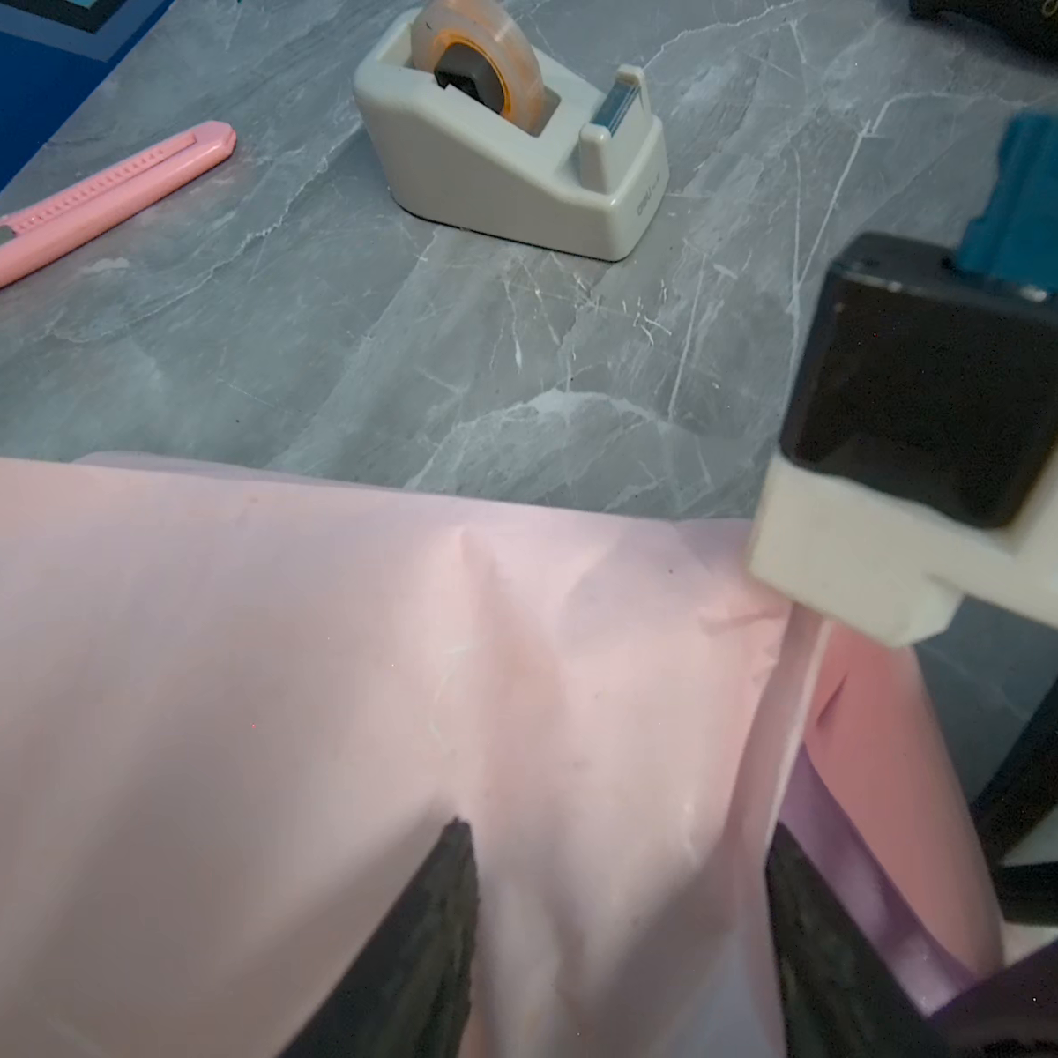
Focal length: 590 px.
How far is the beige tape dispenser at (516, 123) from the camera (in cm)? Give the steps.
Physical size ≈ 11.9 cm
Opposite edges: (355, 84), (665, 160)
Apparent size = √((665 − 355)² + (160 − 84)²) = 319 px
Distance from the camera = focal length × physical size / apparent size = 590 × 11.9 / 319 = 22.0 cm
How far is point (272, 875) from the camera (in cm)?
10.1
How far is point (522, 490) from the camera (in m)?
0.208
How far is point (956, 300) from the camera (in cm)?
6.1
